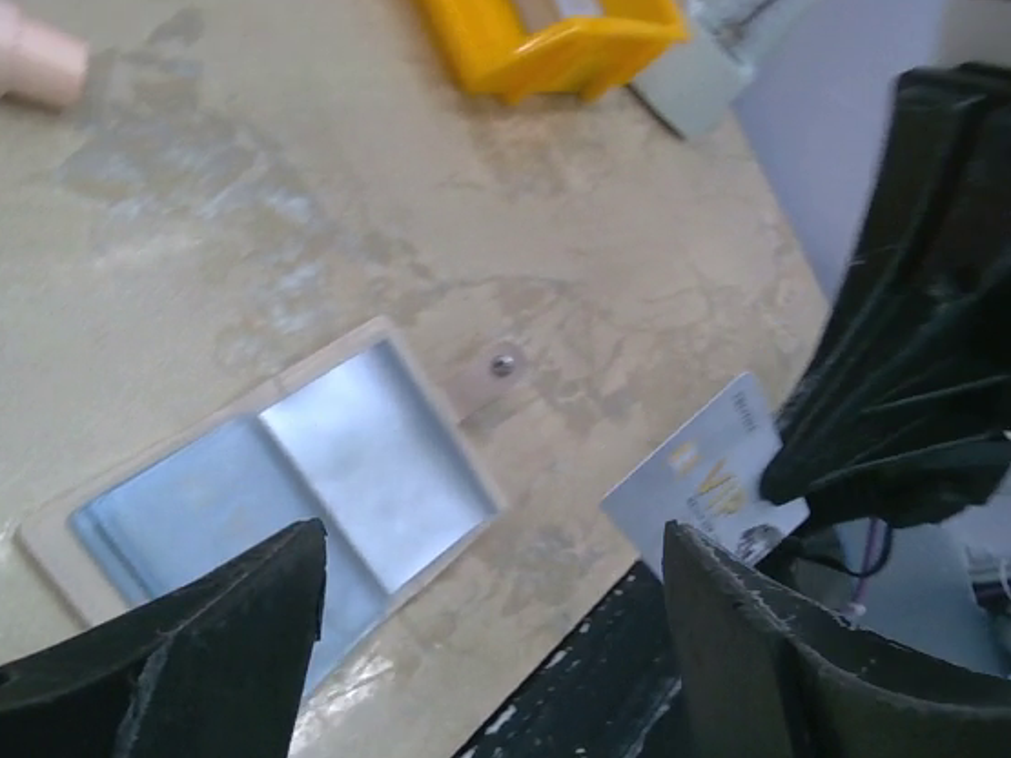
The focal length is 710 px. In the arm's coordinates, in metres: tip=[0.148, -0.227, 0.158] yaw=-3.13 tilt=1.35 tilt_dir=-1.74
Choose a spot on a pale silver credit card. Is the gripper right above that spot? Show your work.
Pale silver credit card: pixel (698, 480)
Going straight down, the gripper lands at: (243, 622)
Offset right in the picture: about 0.072 m
Offset up in the picture: about 0.029 m
Picture right, in the arm's axes = (cos(yaw), sin(yaw)) = (cos(-3.13), sin(-3.13)) = (-1.000, -0.012)
Picture up, in the arm's axes = (-sin(yaw), cos(yaw)) = (0.012, -1.000)
Move = offset right * picture right + offset up * picture up = 0.072 * (-1.000, -0.012) + 0.029 * (0.012, -1.000) = (-0.072, -0.030) m
New position = tip + move = (0.148, -0.227) + (-0.072, -0.030) = (0.076, -0.257) m
Length of the move = sqrt((-0.072)^2 + (-0.030)^2) = 0.078 m
Lined up (within 0.02 m)? 0.078 >= 0.02, so no
